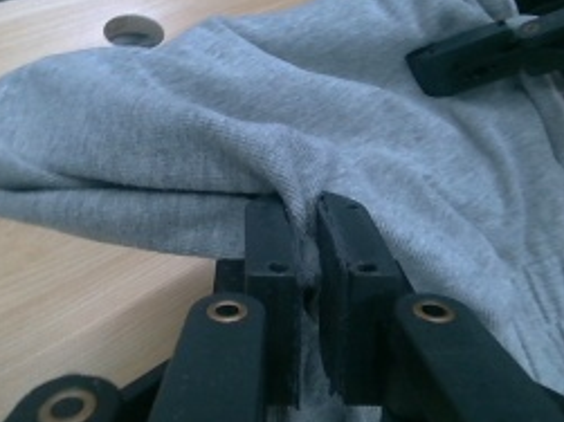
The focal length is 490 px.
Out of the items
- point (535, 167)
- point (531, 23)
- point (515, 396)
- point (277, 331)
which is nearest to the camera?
point (515, 396)

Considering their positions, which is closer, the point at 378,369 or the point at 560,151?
the point at 378,369

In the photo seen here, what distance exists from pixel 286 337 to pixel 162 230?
4.9 centimetres

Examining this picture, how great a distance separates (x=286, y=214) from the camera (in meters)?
0.106

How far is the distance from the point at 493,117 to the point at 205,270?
171mm

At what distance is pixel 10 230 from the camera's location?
272mm

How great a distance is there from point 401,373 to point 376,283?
14 mm

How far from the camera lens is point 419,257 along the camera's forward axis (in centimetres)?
13.2

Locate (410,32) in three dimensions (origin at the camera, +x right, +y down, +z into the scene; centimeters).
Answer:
(5.1, -7.1, 19.7)

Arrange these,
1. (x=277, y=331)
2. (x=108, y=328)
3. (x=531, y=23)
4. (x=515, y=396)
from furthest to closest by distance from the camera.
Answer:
(x=108, y=328)
(x=531, y=23)
(x=277, y=331)
(x=515, y=396)

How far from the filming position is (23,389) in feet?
0.741

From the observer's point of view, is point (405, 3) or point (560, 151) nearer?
point (405, 3)

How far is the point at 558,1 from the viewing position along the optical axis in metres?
0.202

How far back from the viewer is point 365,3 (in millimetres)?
194

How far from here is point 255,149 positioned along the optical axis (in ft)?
0.336

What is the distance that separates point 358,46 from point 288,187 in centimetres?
10.7

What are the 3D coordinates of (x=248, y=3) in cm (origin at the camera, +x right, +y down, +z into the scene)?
(-3.3, -19.9, 46.4)

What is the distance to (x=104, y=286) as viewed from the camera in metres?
0.266

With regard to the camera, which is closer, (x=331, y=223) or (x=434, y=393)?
(x=434, y=393)

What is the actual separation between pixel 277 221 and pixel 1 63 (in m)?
0.341

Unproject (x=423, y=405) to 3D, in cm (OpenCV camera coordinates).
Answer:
(1.8, 2.5, 6.3)

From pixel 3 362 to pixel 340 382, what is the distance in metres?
0.211

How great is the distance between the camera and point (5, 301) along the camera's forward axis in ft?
0.811
